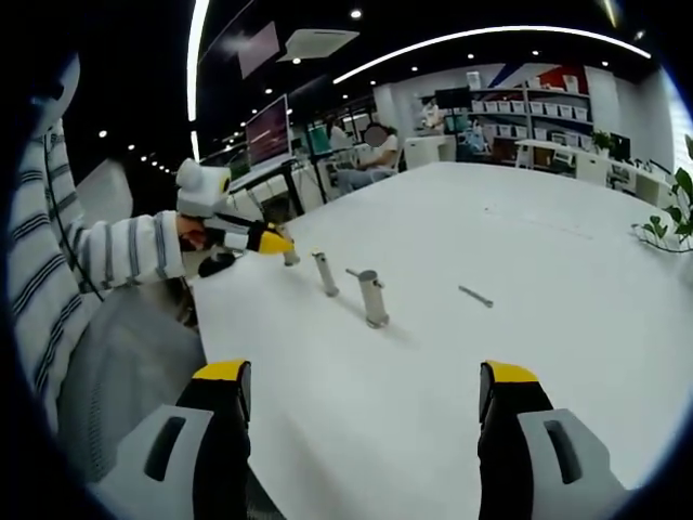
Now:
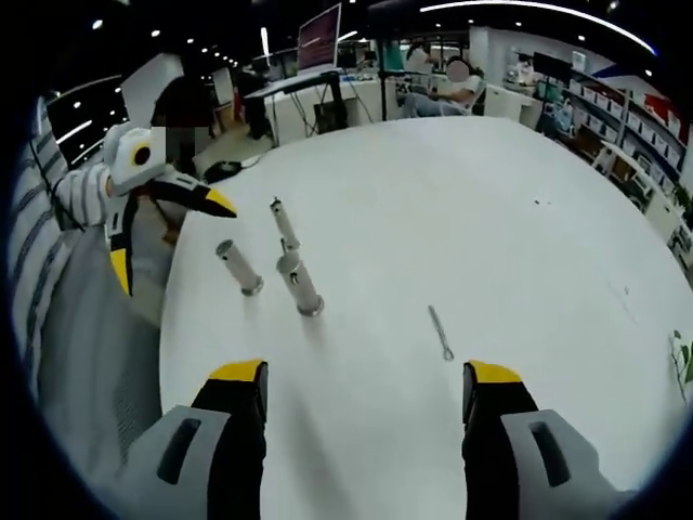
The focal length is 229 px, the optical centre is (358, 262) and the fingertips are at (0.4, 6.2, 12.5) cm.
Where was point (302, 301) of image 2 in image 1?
[373, 313]
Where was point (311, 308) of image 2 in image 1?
[380, 319]
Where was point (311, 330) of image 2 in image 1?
[390, 335]
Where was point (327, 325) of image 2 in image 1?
[400, 327]
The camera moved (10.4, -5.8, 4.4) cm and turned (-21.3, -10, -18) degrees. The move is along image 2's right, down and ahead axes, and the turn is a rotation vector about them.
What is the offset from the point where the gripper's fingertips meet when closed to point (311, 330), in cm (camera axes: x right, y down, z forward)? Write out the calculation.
Match in image 1: (390, 335)
Lens distortion: small
Corrected for the turn = (390, 335) rotated by (21.3, 10, 18) degrees = (418, 262)
Shift in x = 418 − 311 = 107 px
Pixels from centre = 418 − 358 = 60 px
Depth = (focal length × move right − pixels from centre × move ahead) / shift = (229 × 10.4 − 60 × 4.4) / 107 = (2381.6 − 264) / 107 = 2117.6 / 107 = 19.8 cm
Right of the camera ≈ -4.2 cm
Down from the camera ≈ 6.2 cm
Offset = (right, down, depth) − fingertips = (-4.2, 6.2, 19.8) − (0.4, 6.2, 12.5) = (-4.6, 0.0, 7.3) cm
Between the fingers? no
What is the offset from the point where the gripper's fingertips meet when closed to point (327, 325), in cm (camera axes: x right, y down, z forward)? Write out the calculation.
Match in image 1: (400, 327)
Lens distortion: small
Corrected for the turn = (400, 327) rotated by (21.3, 10, 18) degrees = (431, 258)
Shift in x = 431 − 327 = 104 px
Pixels from centre = 431 − 358 = 73 px
Depth = (focal length × move right − pixels from centre × move ahead) / shift = (229 × 10.4 − 73 × 4.4) / 104 = (2381.6 − 321.2) / 104 = 2060.4 / 104 = 19.8 cm
Right of the camera ≈ -2.7 cm
Down from the camera ≈ 5.6 cm
Offset = (right, down, depth) − fingertips = (-2.7, 5.6, 19.8) − (0.4, 6.2, 12.5) = (-3.1, -0.6, 7.3) cm
Between the fingers? no
